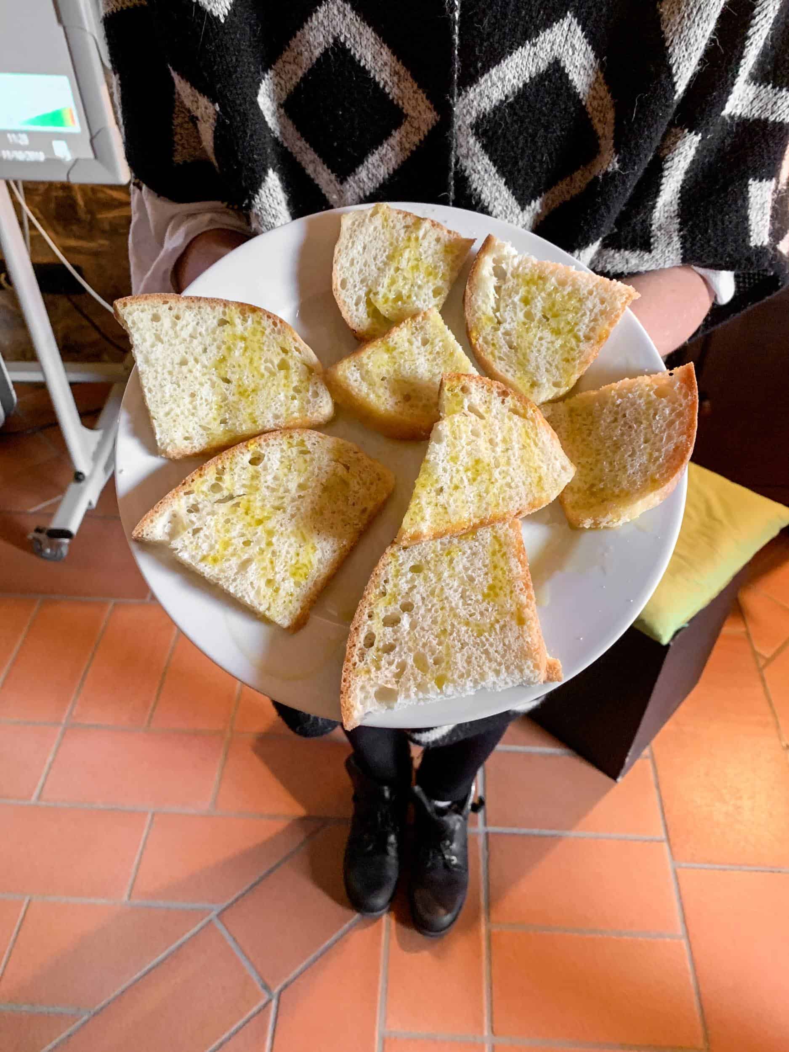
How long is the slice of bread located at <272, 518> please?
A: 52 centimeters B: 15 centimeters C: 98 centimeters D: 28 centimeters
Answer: B
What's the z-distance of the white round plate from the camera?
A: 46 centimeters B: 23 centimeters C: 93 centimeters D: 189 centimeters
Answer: A
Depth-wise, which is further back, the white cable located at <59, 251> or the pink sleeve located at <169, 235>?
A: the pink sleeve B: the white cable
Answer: B
